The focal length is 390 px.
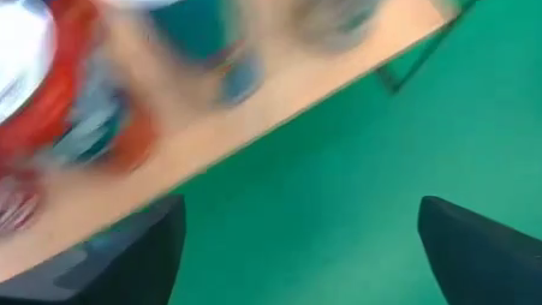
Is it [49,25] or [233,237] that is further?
[233,237]

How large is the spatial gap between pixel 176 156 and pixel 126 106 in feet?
0.17

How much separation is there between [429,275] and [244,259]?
18.0 cm

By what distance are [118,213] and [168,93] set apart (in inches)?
3.49

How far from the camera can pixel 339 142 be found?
40.5 centimetres

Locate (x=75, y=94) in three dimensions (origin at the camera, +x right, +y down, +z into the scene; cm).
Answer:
(-8.4, -2.5, 16.4)

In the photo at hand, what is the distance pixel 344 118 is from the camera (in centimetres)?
41.0

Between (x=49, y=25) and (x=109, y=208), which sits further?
(x=109, y=208)

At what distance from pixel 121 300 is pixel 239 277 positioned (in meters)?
0.33

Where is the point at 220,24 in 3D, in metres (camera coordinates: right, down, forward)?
(-0.022, -0.057, 0.171)

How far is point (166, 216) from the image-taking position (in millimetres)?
90

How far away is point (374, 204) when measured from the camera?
1.286ft

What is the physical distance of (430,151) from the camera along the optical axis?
0.40m

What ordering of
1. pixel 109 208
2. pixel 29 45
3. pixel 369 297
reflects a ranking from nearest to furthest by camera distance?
pixel 29 45, pixel 109 208, pixel 369 297

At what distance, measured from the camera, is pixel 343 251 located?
15.18 inches

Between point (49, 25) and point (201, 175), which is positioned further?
point (201, 175)

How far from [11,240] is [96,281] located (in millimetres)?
247

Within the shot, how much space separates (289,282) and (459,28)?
0.33m

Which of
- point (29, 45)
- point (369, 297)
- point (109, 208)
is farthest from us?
point (369, 297)

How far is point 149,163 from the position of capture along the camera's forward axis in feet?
0.87

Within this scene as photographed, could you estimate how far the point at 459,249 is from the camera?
0.09m

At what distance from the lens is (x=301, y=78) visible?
10.65 inches

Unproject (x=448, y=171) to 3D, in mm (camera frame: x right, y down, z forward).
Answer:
(180, 19, 395)
